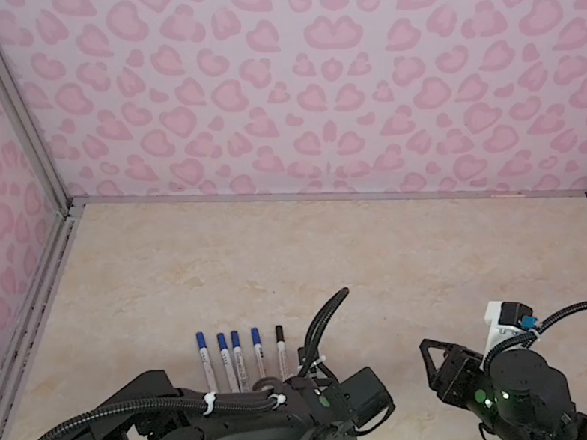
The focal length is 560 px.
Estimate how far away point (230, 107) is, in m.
1.095
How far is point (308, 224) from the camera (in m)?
1.195
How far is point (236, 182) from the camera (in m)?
1.237
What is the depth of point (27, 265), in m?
1.133
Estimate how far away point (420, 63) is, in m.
1.031
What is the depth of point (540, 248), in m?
1.150
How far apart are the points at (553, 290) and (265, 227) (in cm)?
58.7
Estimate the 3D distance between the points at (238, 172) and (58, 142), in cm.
37.3
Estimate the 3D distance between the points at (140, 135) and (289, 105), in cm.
31.4
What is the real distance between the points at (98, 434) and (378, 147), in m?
0.850
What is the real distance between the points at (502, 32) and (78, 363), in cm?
94.4
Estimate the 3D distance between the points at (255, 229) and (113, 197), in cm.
34.5
